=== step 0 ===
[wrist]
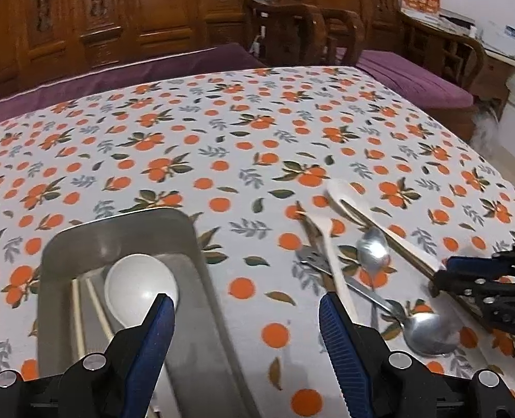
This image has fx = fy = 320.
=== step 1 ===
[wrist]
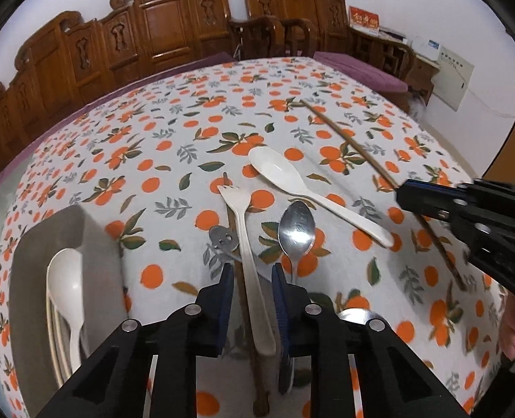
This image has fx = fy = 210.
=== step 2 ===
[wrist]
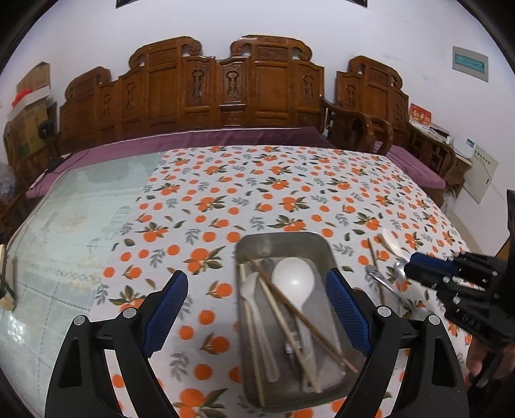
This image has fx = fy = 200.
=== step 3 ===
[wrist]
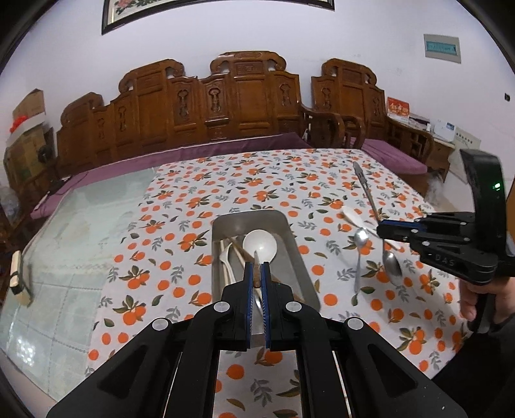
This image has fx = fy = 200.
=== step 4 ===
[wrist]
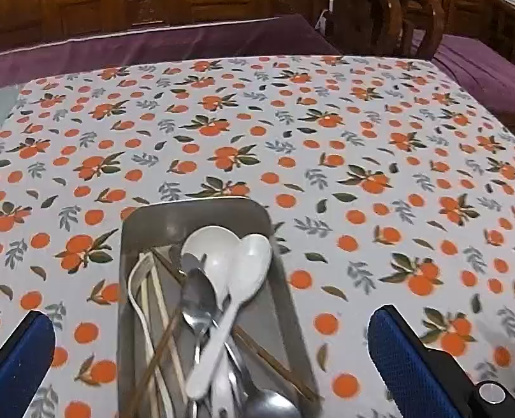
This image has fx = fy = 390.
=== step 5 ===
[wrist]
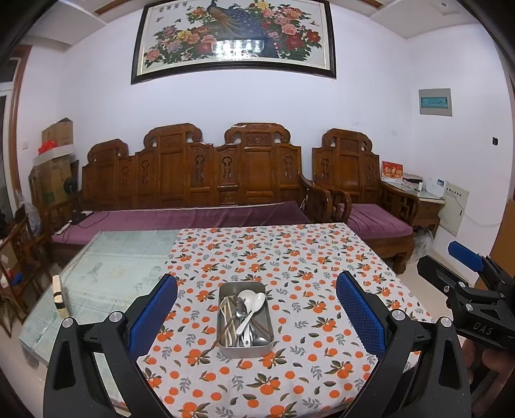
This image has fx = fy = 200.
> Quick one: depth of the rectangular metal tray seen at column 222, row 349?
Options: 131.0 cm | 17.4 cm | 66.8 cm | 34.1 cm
34.1 cm
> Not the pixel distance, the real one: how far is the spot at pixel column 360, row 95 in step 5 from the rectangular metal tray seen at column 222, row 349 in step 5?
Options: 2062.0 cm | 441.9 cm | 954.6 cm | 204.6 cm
204.6 cm
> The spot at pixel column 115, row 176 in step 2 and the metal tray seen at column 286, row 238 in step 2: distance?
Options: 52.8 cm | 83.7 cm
52.8 cm
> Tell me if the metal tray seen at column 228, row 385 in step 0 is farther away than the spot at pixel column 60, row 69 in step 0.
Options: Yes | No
No
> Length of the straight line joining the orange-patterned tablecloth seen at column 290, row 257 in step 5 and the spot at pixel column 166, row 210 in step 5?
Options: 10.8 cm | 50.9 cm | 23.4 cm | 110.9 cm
110.9 cm
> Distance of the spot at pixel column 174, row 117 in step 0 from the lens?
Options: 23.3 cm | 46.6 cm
46.6 cm
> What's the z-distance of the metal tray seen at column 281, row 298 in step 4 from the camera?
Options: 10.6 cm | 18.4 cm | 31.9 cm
31.9 cm
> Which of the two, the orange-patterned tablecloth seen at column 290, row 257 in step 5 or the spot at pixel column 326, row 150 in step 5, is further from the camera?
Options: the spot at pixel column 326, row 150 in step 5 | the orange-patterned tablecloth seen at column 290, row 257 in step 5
the spot at pixel column 326, row 150 in step 5
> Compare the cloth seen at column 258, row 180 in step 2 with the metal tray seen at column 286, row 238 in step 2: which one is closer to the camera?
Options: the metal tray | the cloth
the metal tray
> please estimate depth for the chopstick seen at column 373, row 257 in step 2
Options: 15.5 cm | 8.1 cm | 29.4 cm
29.4 cm
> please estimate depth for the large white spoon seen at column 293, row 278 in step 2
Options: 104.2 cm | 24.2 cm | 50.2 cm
24.2 cm
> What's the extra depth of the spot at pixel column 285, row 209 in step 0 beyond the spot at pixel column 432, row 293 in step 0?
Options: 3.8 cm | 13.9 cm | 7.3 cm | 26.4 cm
7.3 cm
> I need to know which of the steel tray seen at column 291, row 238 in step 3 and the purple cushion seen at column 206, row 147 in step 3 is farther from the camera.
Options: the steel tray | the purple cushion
the purple cushion
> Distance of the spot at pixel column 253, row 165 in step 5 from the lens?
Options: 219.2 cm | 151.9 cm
151.9 cm
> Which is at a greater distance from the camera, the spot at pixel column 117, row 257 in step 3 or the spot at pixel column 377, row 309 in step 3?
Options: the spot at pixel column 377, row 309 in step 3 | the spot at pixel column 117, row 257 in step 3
the spot at pixel column 117, row 257 in step 3
